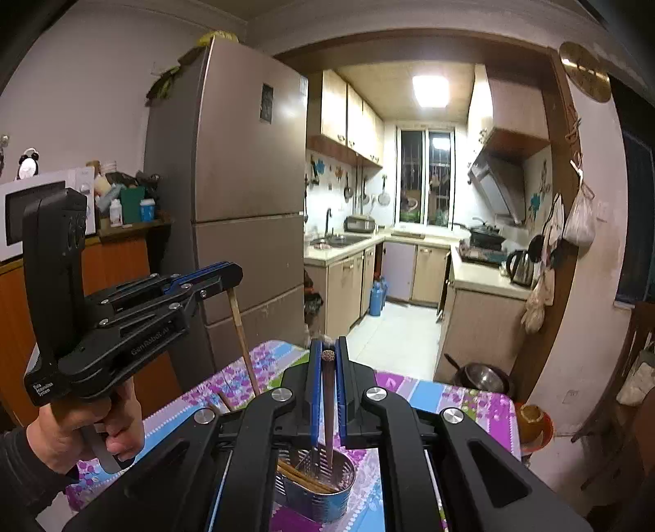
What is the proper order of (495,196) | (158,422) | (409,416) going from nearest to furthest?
(409,416)
(158,422)
(495,196)

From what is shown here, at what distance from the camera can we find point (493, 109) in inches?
35.45

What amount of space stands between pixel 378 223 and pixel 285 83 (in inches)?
101.29

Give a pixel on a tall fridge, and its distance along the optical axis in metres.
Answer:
(246, 197), 0.829 metres

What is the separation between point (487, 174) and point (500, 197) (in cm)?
21.7

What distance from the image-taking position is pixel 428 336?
2.217 meters

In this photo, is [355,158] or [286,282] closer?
[286,282]

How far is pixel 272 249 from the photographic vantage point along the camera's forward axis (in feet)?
3.289

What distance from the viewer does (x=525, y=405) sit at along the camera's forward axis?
82.4 centimetres

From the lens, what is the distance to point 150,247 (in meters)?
0.961

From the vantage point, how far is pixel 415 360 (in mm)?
1847

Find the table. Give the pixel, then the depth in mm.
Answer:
(467, 403), 494 mm

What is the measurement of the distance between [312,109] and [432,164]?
198.7 centimetres

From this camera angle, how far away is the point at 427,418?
7.0 cm

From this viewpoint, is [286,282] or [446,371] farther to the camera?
[446,371]

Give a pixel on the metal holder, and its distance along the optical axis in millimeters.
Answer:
(317, 485), 226 millimeters

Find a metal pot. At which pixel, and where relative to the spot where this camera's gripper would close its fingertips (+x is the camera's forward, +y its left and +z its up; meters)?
(483,379), offset (1.056, -0.924, -0.553)

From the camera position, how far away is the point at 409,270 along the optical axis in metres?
2.773

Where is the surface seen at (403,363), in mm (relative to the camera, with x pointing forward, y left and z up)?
(1823, -601, -660)

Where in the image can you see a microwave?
(15, 213)

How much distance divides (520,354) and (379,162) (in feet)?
8.429

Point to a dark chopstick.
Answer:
[328, 409]

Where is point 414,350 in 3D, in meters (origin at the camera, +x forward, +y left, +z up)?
(2.001, -0.757, -0.612)
